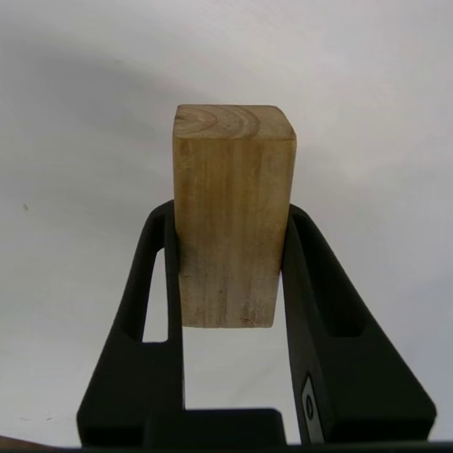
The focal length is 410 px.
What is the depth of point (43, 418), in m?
0.27
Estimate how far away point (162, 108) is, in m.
0.18
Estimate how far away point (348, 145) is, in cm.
20.2
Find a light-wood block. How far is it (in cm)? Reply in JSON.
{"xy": [233, 188], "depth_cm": 9.8}
